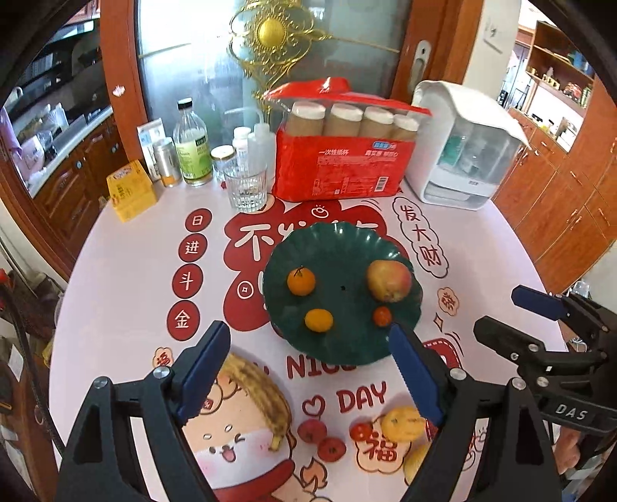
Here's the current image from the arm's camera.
would the smaller orange fruit at (300,279) be more than 20mm across
Yes
For the apple at (388,277) and the banana at (264,392), which is farther from the camera?
The apple is further away.
Estimate how far from the lens the white appliance at (466,150) is.
Around 397mm.
I'd like to know which is nearer the camera: the smaller orange fruit at (300,279) or the green plate at (339,251).
That would be the smaller orange fruit.
